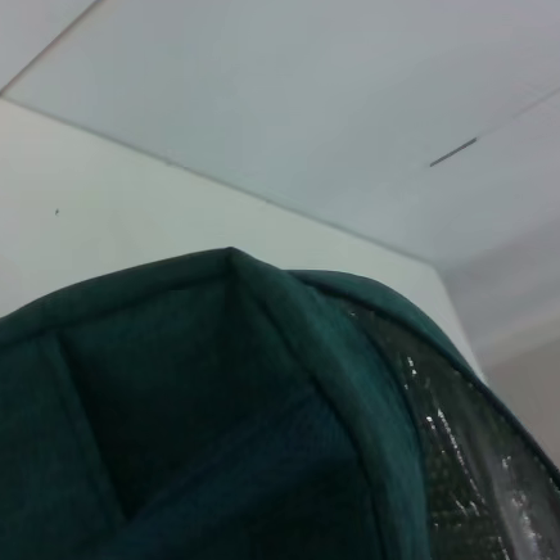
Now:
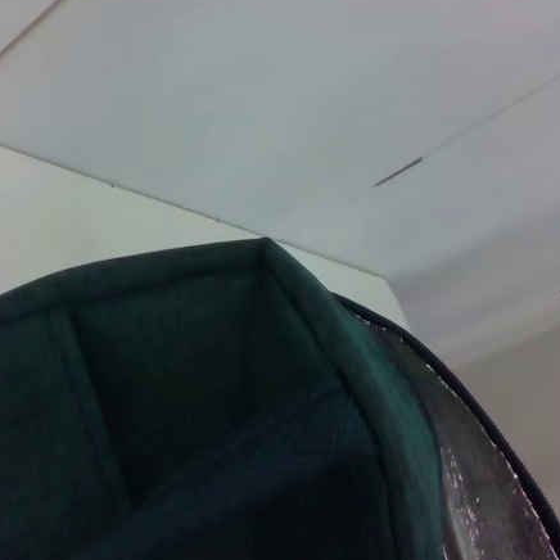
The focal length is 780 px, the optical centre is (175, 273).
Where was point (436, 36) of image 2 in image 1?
[494, 13]
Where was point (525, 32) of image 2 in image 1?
out of view
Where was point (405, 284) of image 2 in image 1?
[453, 272]
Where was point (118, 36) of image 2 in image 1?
[180, 11]
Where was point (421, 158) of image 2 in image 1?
[475, 139]
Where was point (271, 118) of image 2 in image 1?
[326, 97]
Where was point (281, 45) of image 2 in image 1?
[340, 21]
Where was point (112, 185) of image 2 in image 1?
[167, 164]
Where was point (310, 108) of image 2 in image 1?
[365, 86]
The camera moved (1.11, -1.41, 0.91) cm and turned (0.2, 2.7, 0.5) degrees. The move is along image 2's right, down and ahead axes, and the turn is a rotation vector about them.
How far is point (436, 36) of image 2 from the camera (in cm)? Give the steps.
Match in image 1: (494, 13)
Lens distortion: small
Corrected for the turn = (494, 13) rotated by (-0.2, -2.7, -0.5) degrees = (449, 18)
Shift in y = 18 - 36 = -18 px
Pixels from centre = 18 - 273 = -255 px
Depth = (focal length × move down - pixels from centre × move ahead) / shift = (780 × (-1.41) - (-255) × 0.91) / (-18) = (-1099.8 - (-232.05)) / (-18) = -867.75 / (-18) = 48.2 cm
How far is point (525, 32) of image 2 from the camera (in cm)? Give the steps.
Match in image 1: out of view, so can't triangulate
Depth ≈ 50.5 cm
